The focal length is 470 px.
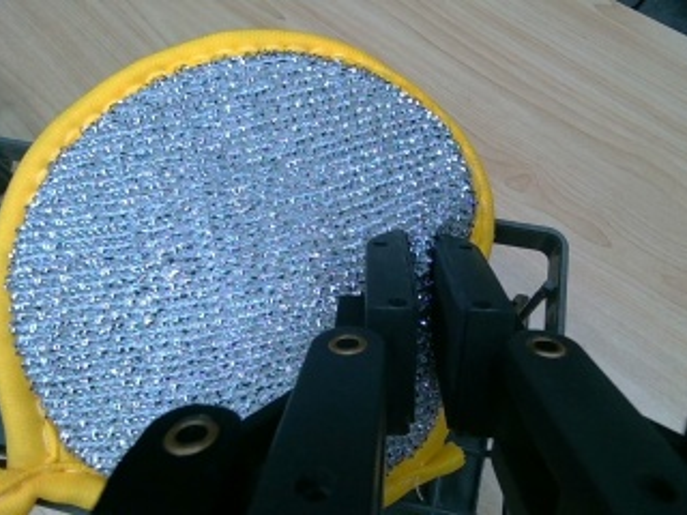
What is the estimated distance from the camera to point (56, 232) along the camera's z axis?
0.112 metres

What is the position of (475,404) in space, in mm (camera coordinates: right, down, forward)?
(23, 26, 80)

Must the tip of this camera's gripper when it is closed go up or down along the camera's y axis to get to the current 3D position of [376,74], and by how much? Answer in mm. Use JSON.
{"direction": "up", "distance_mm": 57}

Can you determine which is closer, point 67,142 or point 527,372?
point 527,372

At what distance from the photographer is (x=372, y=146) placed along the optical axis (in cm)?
12.0

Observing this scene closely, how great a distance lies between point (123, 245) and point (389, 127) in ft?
0.232

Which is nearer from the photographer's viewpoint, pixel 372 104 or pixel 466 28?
pixel 372 104

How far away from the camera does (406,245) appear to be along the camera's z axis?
0.103 meters

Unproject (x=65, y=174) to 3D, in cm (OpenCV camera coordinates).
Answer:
(-6.5, -1.9, 11.4)

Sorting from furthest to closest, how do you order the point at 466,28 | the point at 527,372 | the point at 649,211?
the point at 466,28 → the point at 649,211 → the point at 527,372

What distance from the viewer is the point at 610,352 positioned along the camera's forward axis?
0.209 meters

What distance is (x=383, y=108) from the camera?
12.2 centimetres

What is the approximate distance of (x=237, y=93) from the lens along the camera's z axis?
0.121 m

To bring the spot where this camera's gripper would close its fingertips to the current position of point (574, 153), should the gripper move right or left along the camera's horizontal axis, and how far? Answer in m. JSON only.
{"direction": "right", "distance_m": 0.116}

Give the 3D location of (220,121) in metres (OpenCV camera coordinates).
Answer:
(-0.031, -0.034, 0.120)

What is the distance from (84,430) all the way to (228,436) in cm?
6.4

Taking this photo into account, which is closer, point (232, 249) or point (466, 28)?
point (232, 249)

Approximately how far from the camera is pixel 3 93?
0.314m

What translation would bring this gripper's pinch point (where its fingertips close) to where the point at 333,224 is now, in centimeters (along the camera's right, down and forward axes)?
(-2.0, -1.5, 0.6)

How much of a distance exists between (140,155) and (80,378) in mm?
53

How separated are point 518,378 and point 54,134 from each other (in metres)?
0.116

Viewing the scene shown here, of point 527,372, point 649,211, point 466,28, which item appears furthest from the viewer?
point 466,28

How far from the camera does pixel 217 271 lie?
11.3 cm

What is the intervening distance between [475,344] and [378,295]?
19 millimetres

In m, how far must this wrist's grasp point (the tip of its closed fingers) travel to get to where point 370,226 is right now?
0.019

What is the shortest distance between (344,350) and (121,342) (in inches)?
2.44

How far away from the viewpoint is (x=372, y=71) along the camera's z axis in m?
0.126
